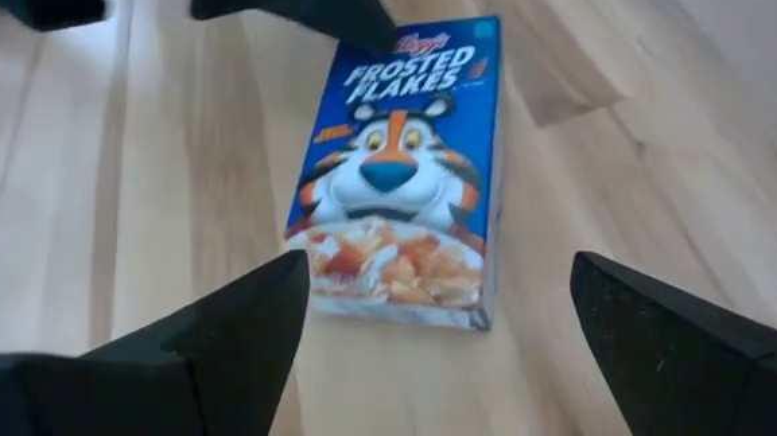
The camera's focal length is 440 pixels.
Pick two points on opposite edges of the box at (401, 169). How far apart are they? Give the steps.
True span ≈ 7.4 cm
Edges: (303, 166), (496, 173)
Span in pixels = √((496 - 303)² + (173 - 166)²) = 193 px
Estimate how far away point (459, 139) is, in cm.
15.6
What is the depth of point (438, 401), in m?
0.161
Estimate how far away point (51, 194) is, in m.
0.255
